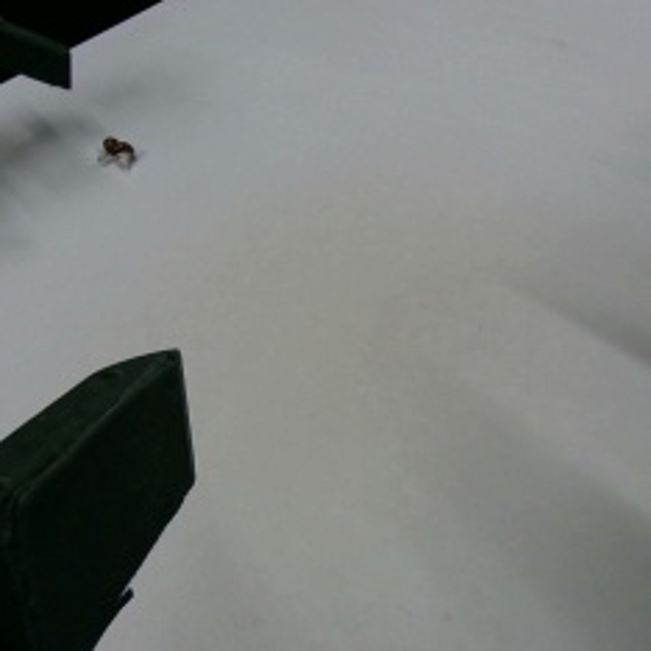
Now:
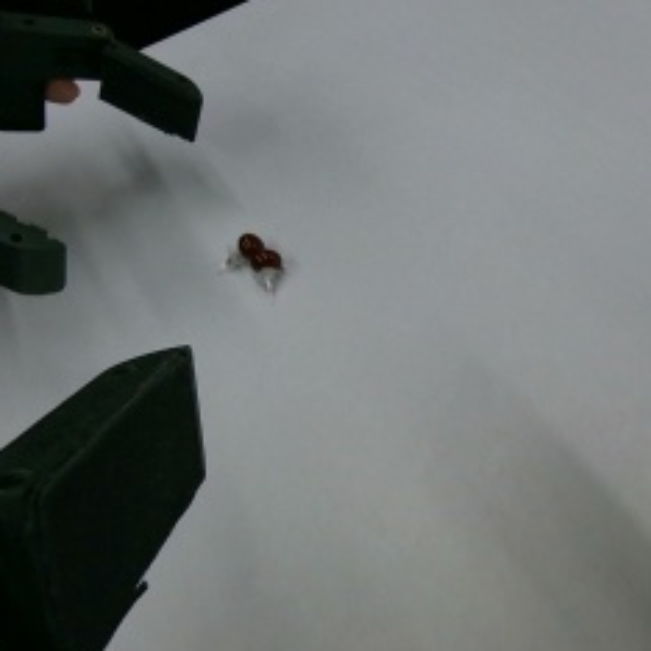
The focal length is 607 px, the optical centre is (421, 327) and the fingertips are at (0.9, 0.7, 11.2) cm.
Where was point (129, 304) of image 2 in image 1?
[38, 197]
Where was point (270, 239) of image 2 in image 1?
[125, 138]
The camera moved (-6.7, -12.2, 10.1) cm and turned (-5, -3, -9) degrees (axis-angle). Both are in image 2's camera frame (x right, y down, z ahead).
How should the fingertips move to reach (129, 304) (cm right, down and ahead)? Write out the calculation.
In image 1: (38, 197)
Lens distortion: small
With the camera's turn undone = (38, 197) rotated by (5, 3, 9) degrees = (100, 89)
Parallax in y = 89 - 304 = -215 px
Pixels from centre = 89 - 327 = -238 px
Depth = (focal length * move down - pixels from centre * move ahead) / parallax = (607 * (-12.2) - (-238) * 10.1) / (-215) = (-7405.4 - (-2403.8)) / (-215) = -5001.6 / (-215) = 23.3 cm
Right of the camera = (x - centre x) * depth / focal length = (129 - 421) * 23.3 / 607 = -11.2 cm
Down from the camera = (y - centre y) * depth / focal length = (304 - 327) * 23.3 / 607 = -0.9 cm
Offset = (right, down, depth) - fingertips = (-11.2, -0.9, 23.3) - (0.9, 0.7, 11.2) = (-12.1, -1.6, 12.1) cm
If I closed now, would that point be between the fingertips? no
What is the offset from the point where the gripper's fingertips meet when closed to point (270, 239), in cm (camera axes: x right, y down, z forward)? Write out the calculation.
In image 1: (125, 138)
Lens distortion: small
With the camera's turn undone = (125, 138) rotated by (5, 3, 9) degrees = (191, 41)
Parallax in y = 41 - 239 = -198 px
Pixels from centre = 41 - 327 = -286 px
Depth = (focal length * move down - pixels from centre * move ahead) / parallax = (607 * (-12.2) - (-286) * 10.1) / (-198) = (-7405.4 - (-2888.6)) / (-198) = -4516.8 / (-198) = 22.8 cm
Right of the camera = (x - centre x) * depth / focal length = (270 - 421) * 22.8 / 607 = -5.7 cm
Down from the camera = (y - centre y) * depth / focal length = (239 - 327) * 22.8 / 607 = -3.3 cm
Offset = (right, down, depth) - fingertips = (-5.7, -3.3, 22.8) - (0.9, 0.7, 11.2) = (-6.6, -4.0, 11.6) cm
If I closed now, would that point be between the fingertips? no
